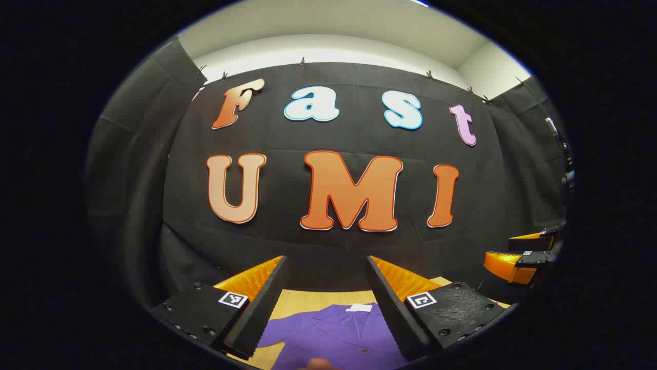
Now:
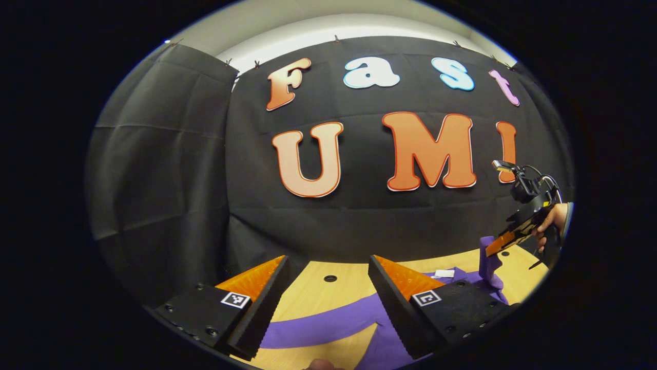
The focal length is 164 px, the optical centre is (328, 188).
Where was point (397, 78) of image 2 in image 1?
[336, 112]
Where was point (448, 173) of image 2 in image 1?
[365, 217]
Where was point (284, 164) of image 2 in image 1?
[212, 186]
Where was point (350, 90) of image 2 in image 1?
[286, 121]
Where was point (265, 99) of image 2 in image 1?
[214, 117]
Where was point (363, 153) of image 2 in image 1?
[279, 187]
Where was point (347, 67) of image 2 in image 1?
[294, 95]
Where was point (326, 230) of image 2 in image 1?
[241, 255]
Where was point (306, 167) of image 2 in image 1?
[230, 193]
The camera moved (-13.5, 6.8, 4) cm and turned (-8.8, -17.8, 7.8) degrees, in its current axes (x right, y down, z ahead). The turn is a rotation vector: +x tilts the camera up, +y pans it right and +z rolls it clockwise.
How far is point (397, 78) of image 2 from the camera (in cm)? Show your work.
Same point in image 1: (336, 112)
Lens distortion: too large to triangulate
Depth by eye ≈ 53.7 cm
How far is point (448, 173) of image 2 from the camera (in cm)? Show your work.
Same point in image 1: (365, 217)
Lens distortion: too large to triangulate
Depth by eye ≈ 53.3 cm
